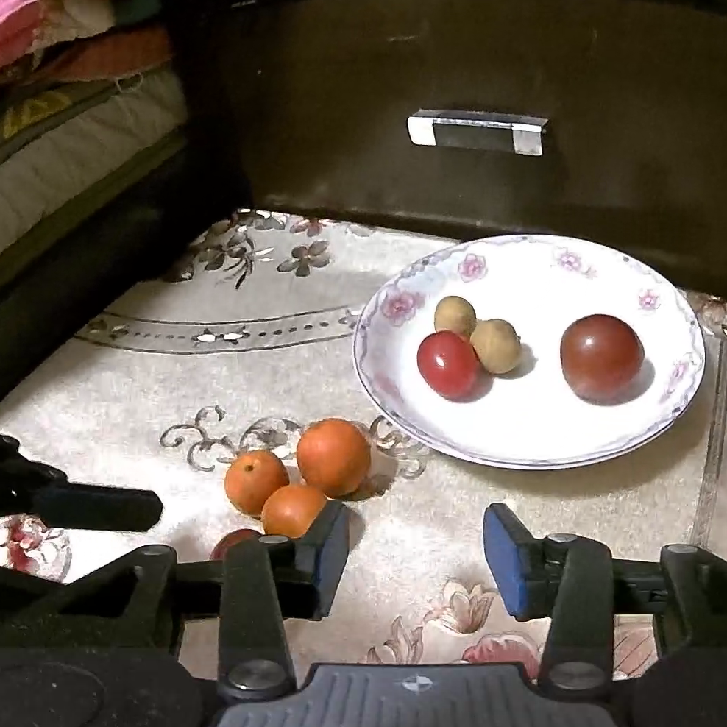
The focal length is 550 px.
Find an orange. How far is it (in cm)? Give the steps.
Location: (333, 454)
Edge pixels: (302, 436), (367, 475)
Span in pixels = √((367 − 302)² + (475 − 436)²) = 76 px
Actual span ≈ 3.4 cm
Distance = focal length × actual span ÷ span in pixels = 550 × 3.4 ÷ 76 = 24.6 cm
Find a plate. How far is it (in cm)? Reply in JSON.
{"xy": [529, 281], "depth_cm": 32.9}
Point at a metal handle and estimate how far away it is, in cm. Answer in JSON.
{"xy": [431, 128], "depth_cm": 31.9}
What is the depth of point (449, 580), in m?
0.21
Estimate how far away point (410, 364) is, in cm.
29.0
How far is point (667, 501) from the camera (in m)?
0.22
